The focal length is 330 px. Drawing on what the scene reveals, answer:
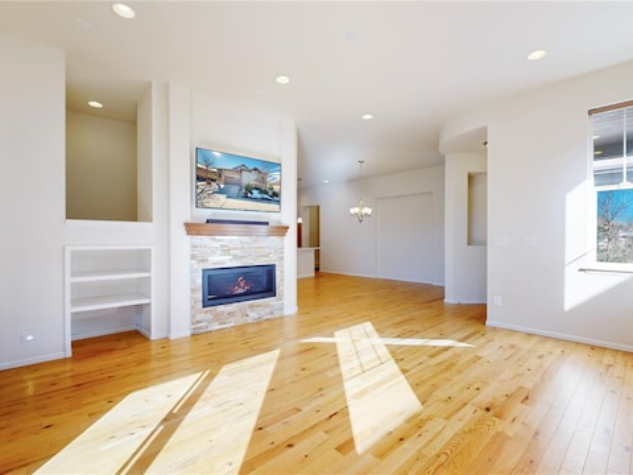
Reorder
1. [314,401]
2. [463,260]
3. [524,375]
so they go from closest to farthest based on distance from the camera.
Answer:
[314,401], [524,375], [463,260]

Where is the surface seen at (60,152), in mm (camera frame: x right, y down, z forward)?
(-2616, -870, 3375)

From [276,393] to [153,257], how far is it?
7.91 ft

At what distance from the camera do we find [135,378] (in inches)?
113

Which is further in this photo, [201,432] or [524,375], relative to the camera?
[524,375]

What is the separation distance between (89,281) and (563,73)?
589 centimetres

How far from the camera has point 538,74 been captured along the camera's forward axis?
3.71 meters

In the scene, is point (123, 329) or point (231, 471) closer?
point (231, 471)

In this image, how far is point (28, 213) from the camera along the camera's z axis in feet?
10.6

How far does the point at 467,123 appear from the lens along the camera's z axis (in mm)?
4815

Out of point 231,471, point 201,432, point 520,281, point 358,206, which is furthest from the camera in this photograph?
point 358,206

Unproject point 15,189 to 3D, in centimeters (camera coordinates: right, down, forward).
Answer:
(-288, -46, 316)

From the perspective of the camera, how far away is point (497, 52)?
10.7ft

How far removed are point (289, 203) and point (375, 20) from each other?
2.91 metres

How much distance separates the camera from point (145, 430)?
6.82 feet

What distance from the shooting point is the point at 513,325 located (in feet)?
13.9

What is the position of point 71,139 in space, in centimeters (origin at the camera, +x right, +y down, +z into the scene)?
(-373, -150, 504)

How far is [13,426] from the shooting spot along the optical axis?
215cm

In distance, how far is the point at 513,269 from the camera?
427 cm

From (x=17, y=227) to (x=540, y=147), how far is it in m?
5.79

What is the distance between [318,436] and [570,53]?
419 centimetres

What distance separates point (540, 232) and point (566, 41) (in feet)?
6.80

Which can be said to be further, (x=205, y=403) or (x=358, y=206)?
(x=358, y=206)
